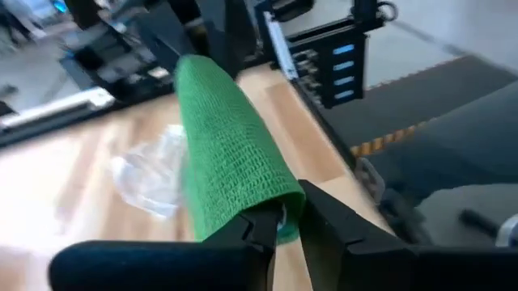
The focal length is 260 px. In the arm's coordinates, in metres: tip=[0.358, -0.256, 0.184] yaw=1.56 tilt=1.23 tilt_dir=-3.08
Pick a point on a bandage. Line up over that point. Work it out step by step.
Bandage: pixel (227, 153)
Going straight down, the gripper lands at: (284, 193)
Offset right in the image ~ -0.018 m
Offset up in the image ~ 0.003 m
Image right, in the arm's axes = (cos(yaw), sin(yaw)) = (cos(1.56), sin(1.56)) = (0.011, 1.000)
Image up, in the arm's axes = (-sin(yaw), cos(yaw)) = (-1.000, 0.011)
Move = offset right * image right + offset up * image up = -0.018 * (0.011, 1.000) + 0.003 * (-1.000, 0.011) = (-0.003, -0.018) m
Goal = tip + move = (0.358, -0.256) + (-0.003, -0.018) = (0.355, -0.274) m
Length of the move = sqrt((-0.003)**2 + (-0.018)**2) = 0.018 m
Lined up before the move (within 0.02 m)? 0.018 < 0.02, so yes
